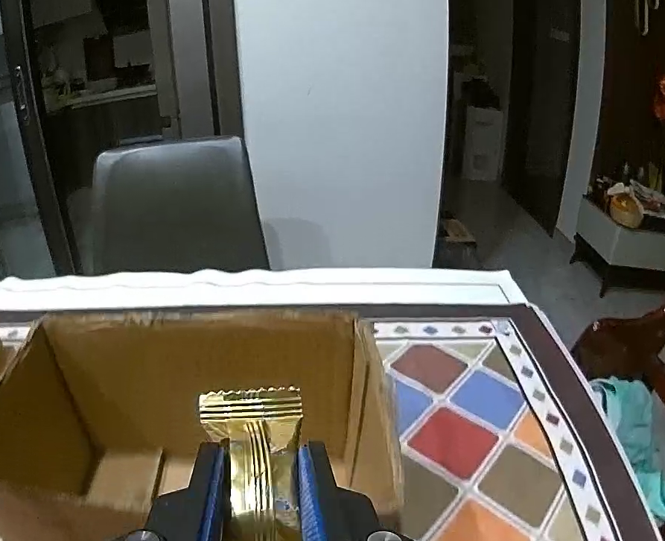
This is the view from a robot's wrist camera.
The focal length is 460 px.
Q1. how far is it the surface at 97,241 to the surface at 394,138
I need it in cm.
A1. 87.0 cm

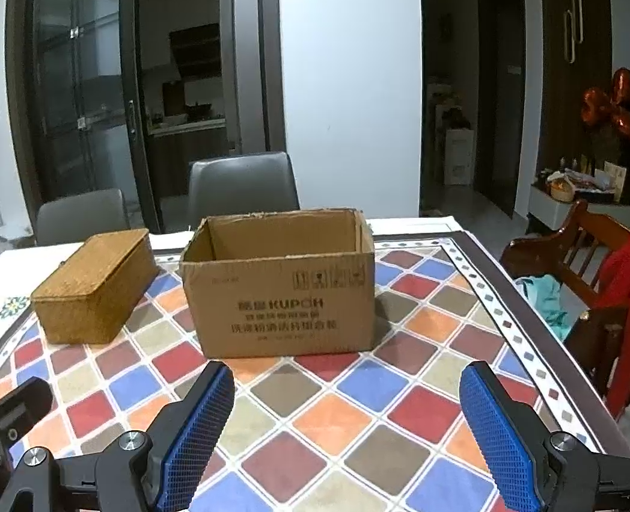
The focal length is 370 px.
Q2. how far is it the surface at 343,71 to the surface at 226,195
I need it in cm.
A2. 71.0 cm

